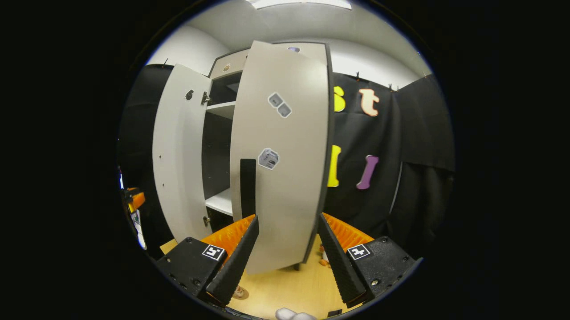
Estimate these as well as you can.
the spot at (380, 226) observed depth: 88 centimeters.
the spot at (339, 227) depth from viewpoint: 11 centimeters.
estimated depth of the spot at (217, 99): 48 centimeters.
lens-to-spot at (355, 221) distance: 92 centimeters.
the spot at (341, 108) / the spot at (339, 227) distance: 88 centimeters.
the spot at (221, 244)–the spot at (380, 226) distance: 132 centimeters.
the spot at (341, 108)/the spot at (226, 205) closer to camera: The spot at (226, 205).
